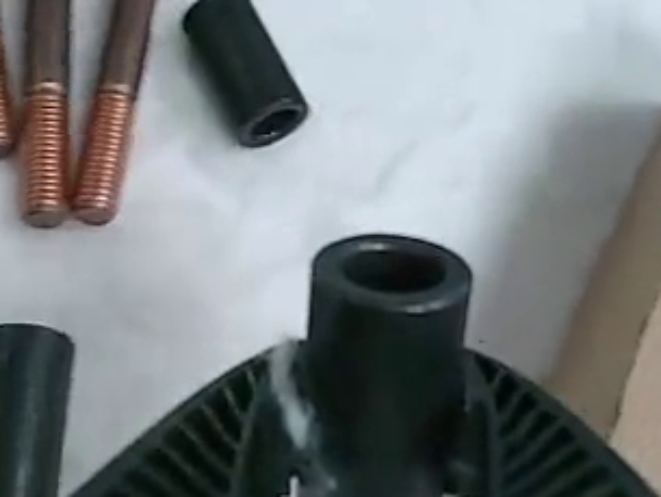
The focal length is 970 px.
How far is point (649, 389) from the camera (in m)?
0.24
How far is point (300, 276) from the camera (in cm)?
22.7
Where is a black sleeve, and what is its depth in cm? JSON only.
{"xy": [384, 370], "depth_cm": 11.8}
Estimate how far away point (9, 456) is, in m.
0.17
